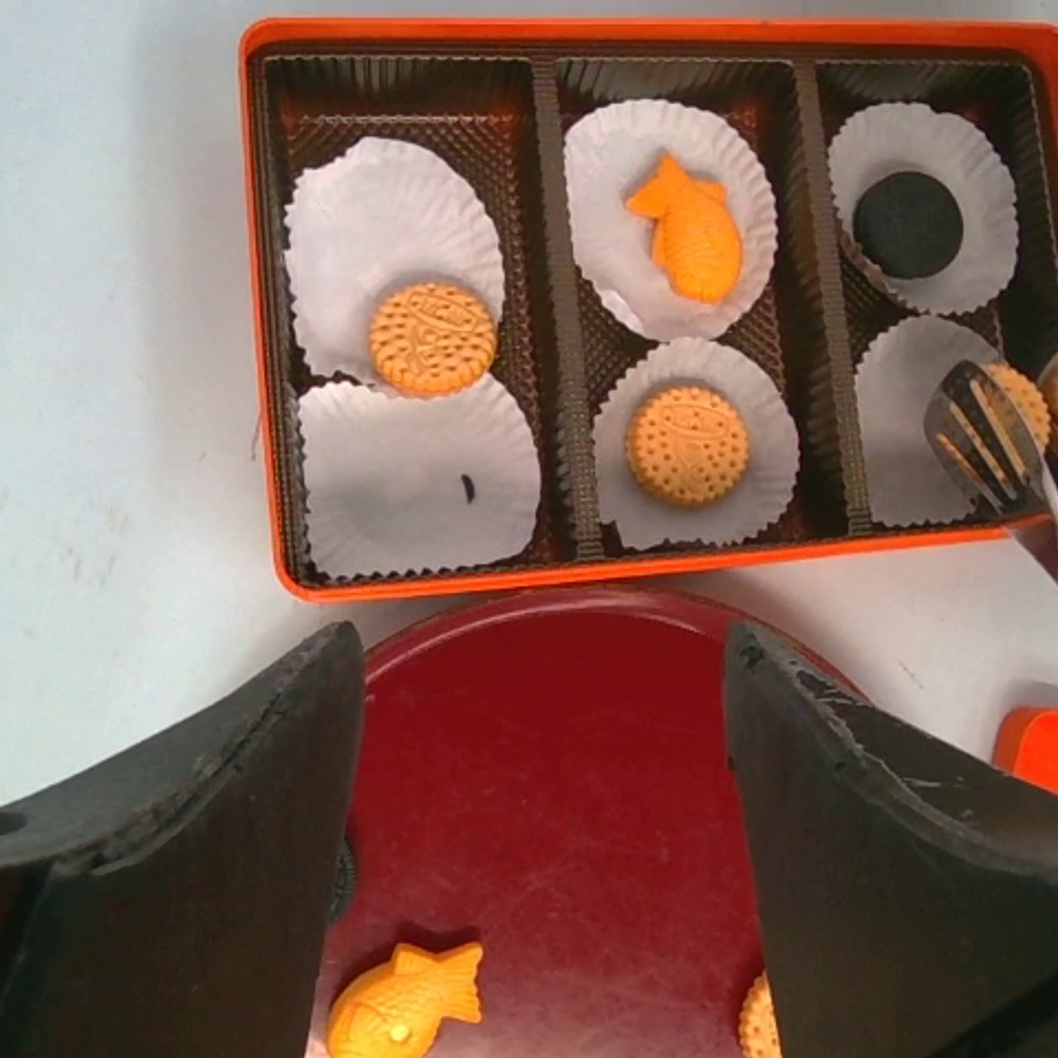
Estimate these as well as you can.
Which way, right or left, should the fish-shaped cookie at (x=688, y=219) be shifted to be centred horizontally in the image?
Left.
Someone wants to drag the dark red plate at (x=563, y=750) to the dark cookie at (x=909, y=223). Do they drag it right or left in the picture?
Right.
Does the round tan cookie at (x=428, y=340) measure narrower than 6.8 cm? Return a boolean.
True
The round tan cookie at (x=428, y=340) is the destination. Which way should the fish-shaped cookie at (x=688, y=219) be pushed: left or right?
Left.
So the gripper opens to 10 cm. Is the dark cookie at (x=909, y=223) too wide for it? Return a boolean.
False
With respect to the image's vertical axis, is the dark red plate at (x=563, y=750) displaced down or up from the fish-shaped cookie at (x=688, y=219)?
Down.
